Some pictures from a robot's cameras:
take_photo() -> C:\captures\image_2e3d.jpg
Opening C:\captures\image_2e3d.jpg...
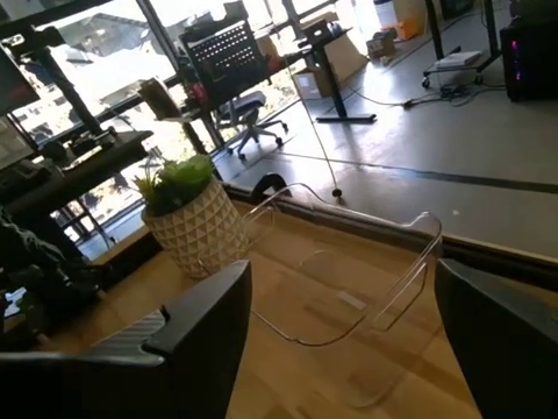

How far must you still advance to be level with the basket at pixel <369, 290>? 29.5 cm
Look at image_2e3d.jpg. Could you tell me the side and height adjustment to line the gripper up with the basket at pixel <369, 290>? 5.8 cm right / 19.3 cm down
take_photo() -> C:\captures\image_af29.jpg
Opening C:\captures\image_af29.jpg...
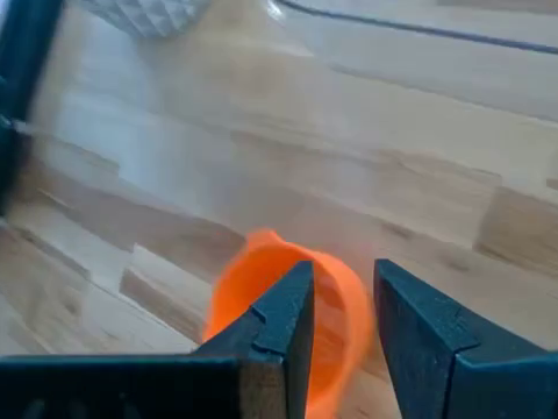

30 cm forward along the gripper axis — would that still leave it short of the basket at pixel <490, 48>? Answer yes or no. no
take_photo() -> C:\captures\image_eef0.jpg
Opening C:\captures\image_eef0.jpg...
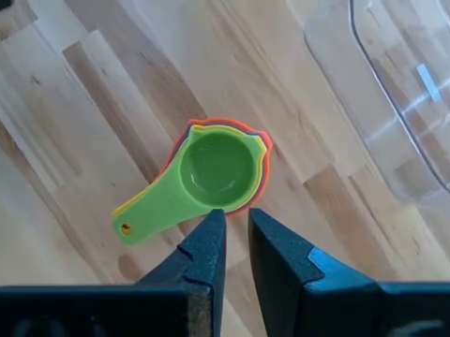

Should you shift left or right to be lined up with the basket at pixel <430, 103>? right
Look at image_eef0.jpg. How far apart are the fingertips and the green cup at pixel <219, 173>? 16.0 cm
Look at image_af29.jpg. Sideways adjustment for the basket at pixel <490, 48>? 9.3 cm right
